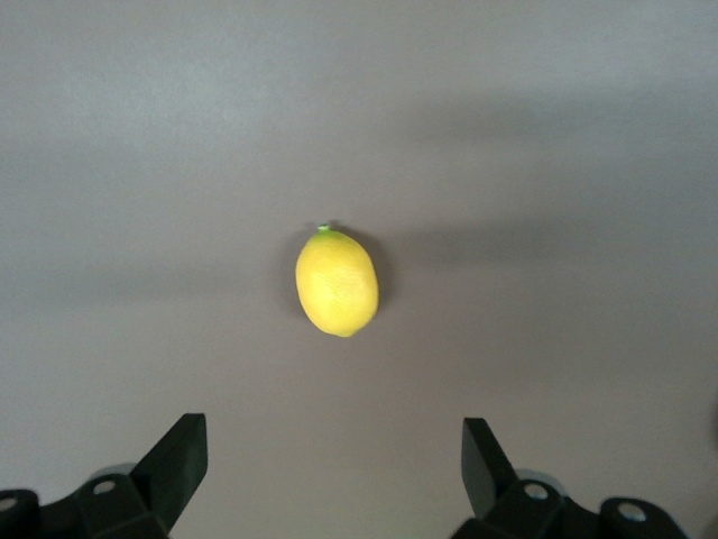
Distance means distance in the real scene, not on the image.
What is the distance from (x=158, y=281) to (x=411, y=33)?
29.8 centimetres

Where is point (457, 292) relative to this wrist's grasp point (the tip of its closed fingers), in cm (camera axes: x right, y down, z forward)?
(9.7, -4.6, 23.3)

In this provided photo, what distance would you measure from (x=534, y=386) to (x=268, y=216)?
30.4cm

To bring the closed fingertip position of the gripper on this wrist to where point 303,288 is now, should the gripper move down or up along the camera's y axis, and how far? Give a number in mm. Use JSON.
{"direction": "up", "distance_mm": 51}

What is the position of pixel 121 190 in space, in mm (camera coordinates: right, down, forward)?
(-204, -71, 365)

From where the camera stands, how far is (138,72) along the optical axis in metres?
0.34

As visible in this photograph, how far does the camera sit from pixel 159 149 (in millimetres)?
354

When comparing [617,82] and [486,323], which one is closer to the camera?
[617,82]

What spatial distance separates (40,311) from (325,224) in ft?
0.92

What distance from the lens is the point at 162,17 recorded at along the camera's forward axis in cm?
32.3

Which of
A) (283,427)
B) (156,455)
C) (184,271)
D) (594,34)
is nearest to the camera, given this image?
(156,455)

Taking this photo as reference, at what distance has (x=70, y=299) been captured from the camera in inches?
15.68

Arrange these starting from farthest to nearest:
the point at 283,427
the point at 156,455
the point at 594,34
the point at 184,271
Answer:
the point at 283,427, the point at 184,271, the point at 594,34, the point at 156,455

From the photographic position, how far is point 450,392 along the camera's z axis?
1.417 feet

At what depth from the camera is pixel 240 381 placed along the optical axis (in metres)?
0.43

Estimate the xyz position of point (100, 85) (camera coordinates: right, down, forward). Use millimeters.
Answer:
(-206, -148, 338)

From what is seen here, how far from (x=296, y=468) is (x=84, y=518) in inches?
15.65

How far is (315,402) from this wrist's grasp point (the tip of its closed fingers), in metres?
0.28

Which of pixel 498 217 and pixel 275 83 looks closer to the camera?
pixel 275 83

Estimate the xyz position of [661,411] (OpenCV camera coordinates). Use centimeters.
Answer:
(30.6, 14.0, 44.1)

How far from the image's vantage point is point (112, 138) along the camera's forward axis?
351mm

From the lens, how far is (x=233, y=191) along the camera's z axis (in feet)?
1.21

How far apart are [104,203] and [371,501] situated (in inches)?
15.83

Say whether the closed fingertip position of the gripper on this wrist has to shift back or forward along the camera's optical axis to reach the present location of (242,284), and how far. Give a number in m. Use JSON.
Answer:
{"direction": "forward", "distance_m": 0.231}

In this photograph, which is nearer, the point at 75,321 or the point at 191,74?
the point at 191,74

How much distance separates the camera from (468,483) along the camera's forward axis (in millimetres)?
141

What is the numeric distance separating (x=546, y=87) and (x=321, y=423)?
36.9 cm
